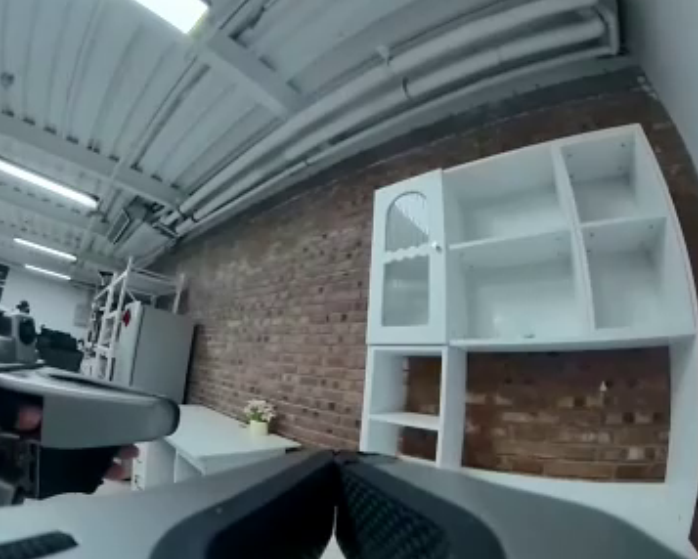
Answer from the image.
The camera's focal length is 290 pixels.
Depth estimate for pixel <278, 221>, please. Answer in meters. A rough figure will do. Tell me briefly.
Pixel <278, 221> sits 2.25 meters from the camera.
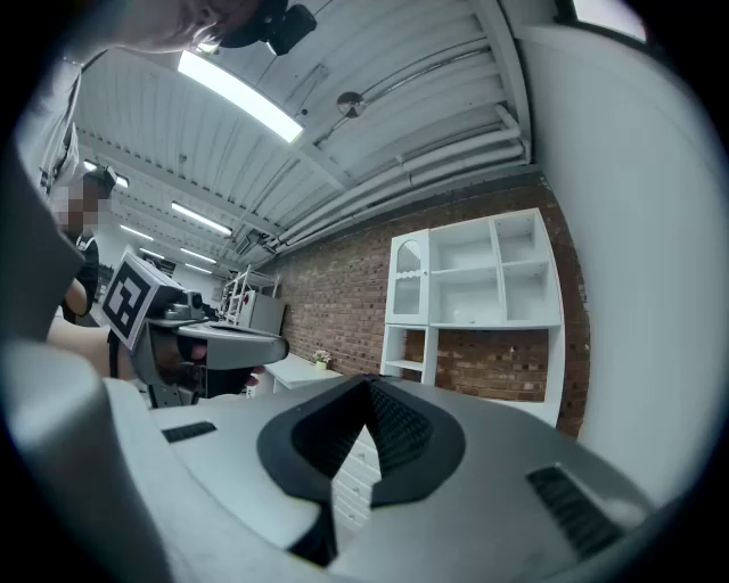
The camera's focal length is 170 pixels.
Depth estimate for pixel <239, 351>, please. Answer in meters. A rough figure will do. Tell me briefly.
Pixel <239, 351> sits 0.13 meters from the camera.
